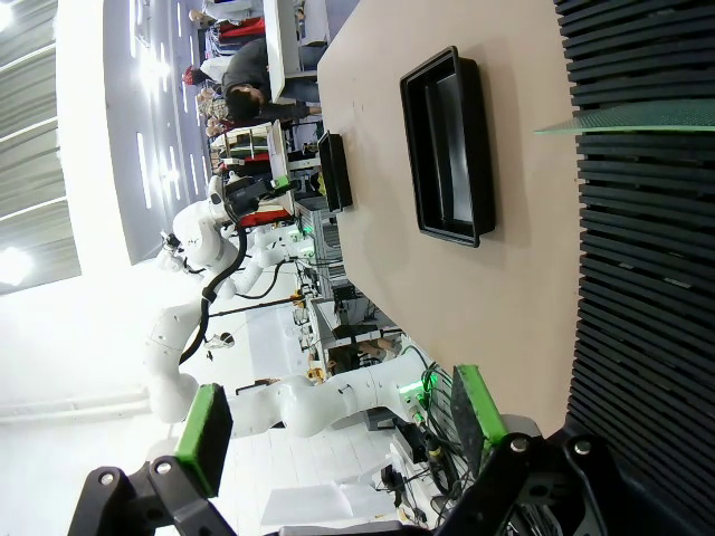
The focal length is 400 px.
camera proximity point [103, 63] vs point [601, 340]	point [601, 340]
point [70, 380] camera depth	387 cm
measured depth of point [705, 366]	15 cm
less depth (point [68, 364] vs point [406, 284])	point [406, 284]
